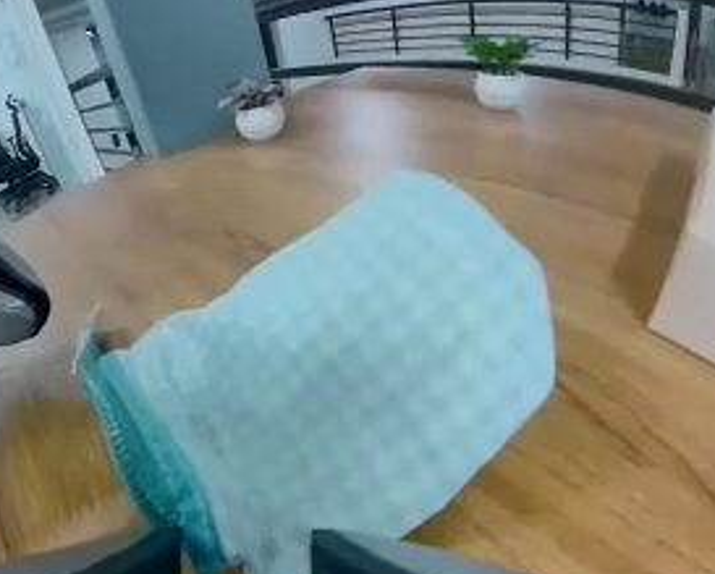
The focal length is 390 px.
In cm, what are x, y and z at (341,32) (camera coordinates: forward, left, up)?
(651.6, 9.4, 444.9)

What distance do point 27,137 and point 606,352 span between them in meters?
5.211

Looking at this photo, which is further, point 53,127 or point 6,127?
point 6,127

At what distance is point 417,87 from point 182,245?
0.511 meters

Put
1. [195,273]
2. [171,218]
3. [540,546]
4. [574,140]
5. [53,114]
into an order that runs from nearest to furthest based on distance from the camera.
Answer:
[540,546]
[195,273]
[171,218]
[574,140]
[53,114]

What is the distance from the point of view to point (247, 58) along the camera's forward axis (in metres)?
0.582

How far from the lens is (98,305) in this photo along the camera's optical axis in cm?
23.8

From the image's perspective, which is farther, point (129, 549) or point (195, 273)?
point (195, 273)

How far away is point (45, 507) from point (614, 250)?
13.34 inches

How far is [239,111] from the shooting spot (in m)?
0.460

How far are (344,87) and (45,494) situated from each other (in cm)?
74.4

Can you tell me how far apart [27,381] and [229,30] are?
0.580m

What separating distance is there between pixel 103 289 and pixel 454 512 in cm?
26.7

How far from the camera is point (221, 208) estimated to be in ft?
1.108

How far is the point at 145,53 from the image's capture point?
1.482 ft

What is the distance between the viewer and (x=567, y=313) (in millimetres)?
200

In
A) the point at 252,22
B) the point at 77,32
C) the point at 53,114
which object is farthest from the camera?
the point at 77,32

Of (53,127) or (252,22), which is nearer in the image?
(252,22)

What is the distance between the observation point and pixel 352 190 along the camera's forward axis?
33.4 centimetres

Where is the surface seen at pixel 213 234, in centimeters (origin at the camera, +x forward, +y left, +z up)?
(29.8, 11.2, 4.3)

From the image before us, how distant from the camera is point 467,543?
117 millimetres

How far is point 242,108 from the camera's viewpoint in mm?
457

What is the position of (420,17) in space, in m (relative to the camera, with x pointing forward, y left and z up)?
(5.795, -1.134, 4.168)
